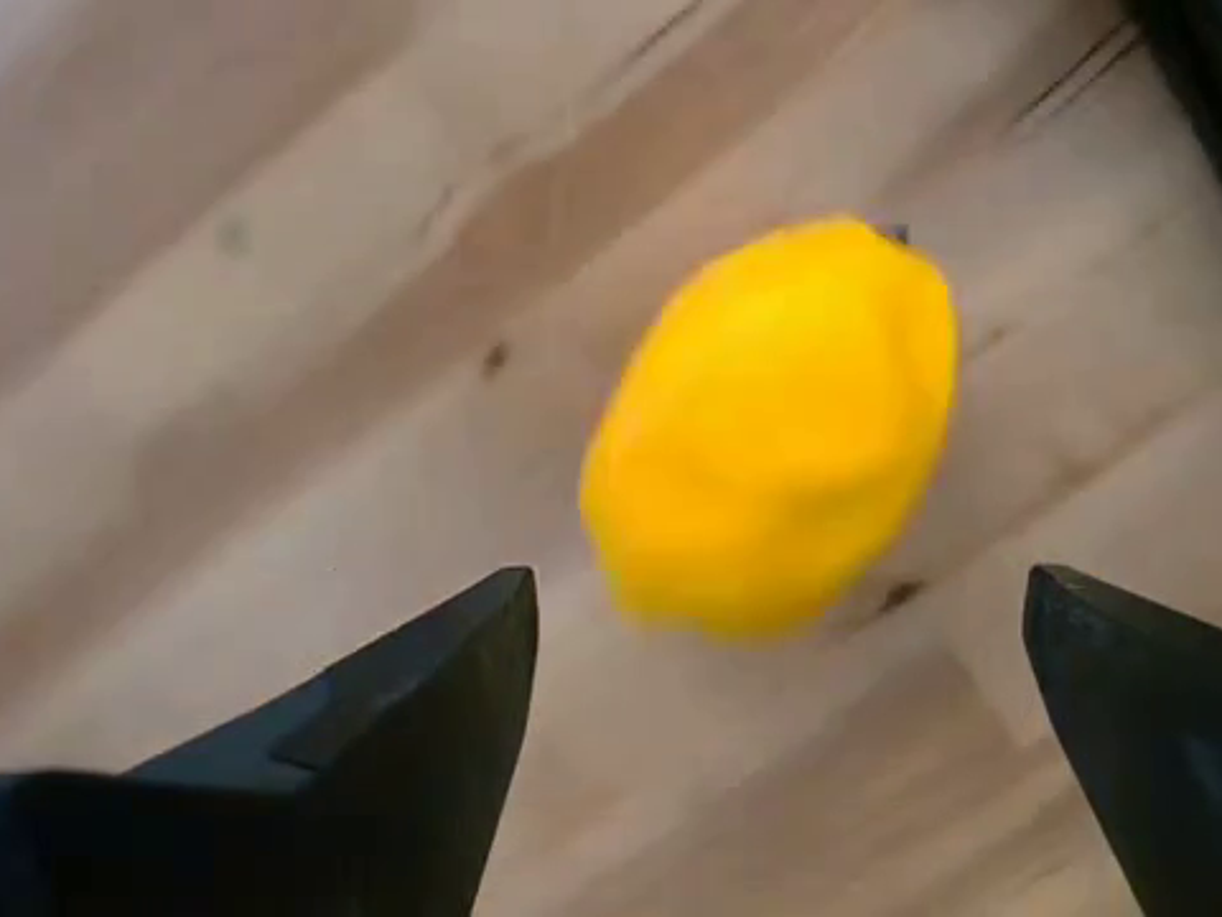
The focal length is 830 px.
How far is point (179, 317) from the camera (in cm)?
14.9
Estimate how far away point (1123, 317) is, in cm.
15.6
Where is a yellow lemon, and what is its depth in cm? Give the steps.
Location: (772, 424)
Endpoints: (673, 625), (882, 234)
Size in the image = √((882 - 673)² + (625 - 234)²) = 443 px
Physical size ≈ 6.4 cm
Distance from the camera = focal length · physical size / size in the image = 830 · 6.4 / 443 = 12.0 cm
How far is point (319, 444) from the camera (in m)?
0.156
